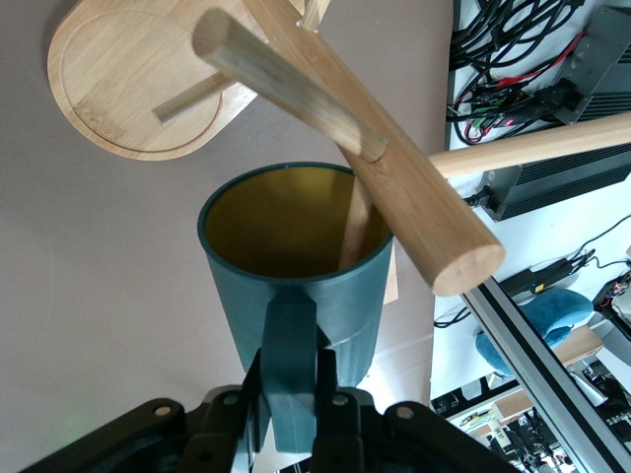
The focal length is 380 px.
Give me the range from the camera to the thick post near (395, 177). Answer in cm. 12.3
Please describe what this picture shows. A black robotic gripper holds an object by its handle near a wooden stand with pegs, with cables and electronic equipment visible to the right.
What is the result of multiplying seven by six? Forty-two.
From this vantage point, how far off is the spot at pixel (223, 19) in cm? 7.1
What's the distance from my viewpoint to the spot at pixel (294, 401) in cm? 11.8
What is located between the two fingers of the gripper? The handle of the teal mug is between the gripper's fingers.
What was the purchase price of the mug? The price of the mug cannot be determined from the photo.
i need the depth for the thin peg near (358, 231)
Answer in cm. 14.2
